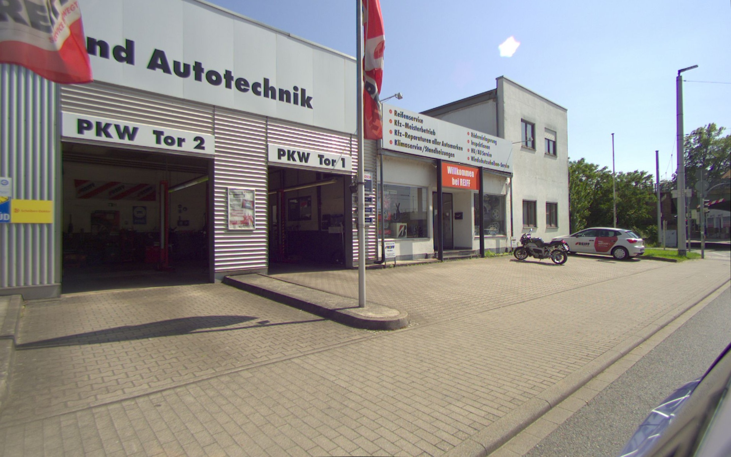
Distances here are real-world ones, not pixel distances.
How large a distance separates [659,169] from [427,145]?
36.1 m

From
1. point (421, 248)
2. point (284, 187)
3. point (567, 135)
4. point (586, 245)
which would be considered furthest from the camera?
point (567, 135)

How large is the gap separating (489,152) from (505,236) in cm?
415

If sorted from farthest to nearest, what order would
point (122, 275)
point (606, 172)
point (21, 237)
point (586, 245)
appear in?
point (606, 172) → point (586, 245) → point (122, 275) → point (21, 237)

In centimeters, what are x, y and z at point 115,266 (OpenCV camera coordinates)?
(-938, 157, 1450)

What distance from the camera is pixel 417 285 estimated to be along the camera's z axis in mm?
9323

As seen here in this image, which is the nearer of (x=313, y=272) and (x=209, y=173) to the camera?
(x=209, y=173)

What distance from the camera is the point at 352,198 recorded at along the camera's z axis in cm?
1228

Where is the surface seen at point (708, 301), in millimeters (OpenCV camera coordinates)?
(7228, 1541, 7857)

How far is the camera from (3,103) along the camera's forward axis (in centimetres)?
694

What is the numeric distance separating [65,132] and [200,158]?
2684 millimetres

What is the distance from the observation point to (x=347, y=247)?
12.5 m

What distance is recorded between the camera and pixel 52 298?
24.0 ft

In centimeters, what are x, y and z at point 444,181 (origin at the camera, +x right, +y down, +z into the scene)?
(332, -162, 1495)

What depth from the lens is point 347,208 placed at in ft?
40.9

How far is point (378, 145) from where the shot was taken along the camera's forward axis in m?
13.0

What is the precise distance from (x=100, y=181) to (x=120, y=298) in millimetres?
10415

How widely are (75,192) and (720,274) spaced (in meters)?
23.4

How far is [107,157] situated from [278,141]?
950 centimetres

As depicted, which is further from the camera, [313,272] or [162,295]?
[313,272]

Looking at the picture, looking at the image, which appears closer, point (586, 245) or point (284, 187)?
point (284, 187)

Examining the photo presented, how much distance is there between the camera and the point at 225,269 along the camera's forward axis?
375 inches

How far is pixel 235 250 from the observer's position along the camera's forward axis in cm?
971
